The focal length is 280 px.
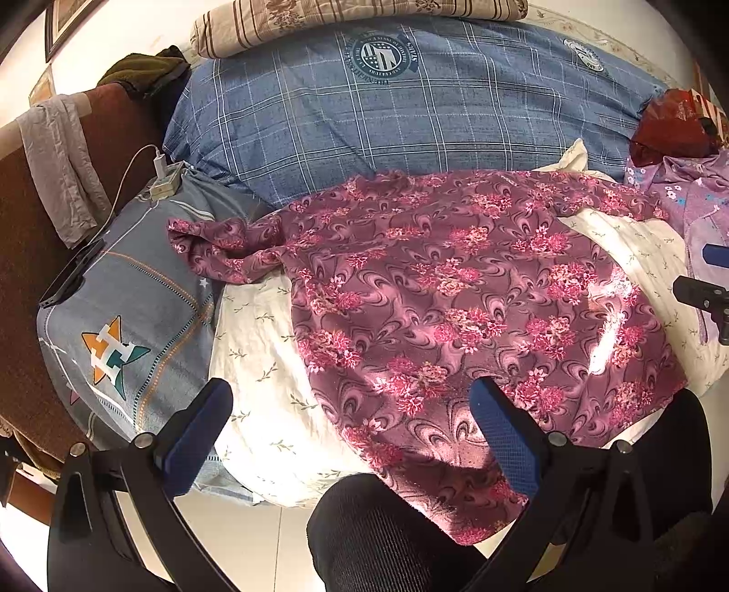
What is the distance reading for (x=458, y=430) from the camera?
0.602 feet

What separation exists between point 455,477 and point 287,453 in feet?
0.467

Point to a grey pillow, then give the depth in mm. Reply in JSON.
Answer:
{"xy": [122, 310], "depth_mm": 274}

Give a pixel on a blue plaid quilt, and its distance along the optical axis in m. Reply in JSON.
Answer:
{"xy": [410, 114], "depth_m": 0.467}

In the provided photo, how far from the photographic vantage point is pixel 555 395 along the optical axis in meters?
0.179

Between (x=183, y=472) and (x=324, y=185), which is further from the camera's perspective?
(x=324, y=185)

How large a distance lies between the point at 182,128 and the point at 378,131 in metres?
0.468

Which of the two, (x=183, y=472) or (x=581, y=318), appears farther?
(x=581, y=318)

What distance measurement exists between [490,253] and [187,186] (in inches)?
24.24

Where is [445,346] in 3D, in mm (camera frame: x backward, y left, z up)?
(-239, -83, -42)

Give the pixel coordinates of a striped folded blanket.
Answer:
(354,7)

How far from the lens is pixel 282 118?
48.3 centimetres

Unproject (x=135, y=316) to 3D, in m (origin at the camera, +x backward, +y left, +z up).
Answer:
(-0.278, 0.278, -0.022)

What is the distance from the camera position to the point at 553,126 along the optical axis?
0.408 meters

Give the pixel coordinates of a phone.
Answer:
(68,273)

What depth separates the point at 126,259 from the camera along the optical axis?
32.5cm

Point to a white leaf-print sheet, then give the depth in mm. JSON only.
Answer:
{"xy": [259, 345], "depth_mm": 291}

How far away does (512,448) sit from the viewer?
7.0cm

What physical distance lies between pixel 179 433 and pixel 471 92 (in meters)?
0.650

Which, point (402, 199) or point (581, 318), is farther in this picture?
point (402, 199)

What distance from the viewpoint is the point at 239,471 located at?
229mm

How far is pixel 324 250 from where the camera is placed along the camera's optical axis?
14.32 inches
